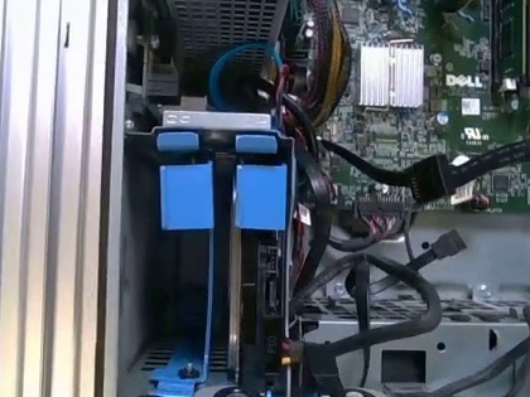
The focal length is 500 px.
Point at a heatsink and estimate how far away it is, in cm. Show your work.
Location: (393, 74)
Endpoints: (359, 76), (423, 76)
Apparent size = 423 - 359 = 64 px
Physical size ~ 4.3 cm
Distance = focal length * physical size / apparent size = 500 * 4.3 / 64 = 33.6 cm
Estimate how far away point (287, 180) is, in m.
0.206
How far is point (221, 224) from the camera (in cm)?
21.7
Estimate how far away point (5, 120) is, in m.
0.355
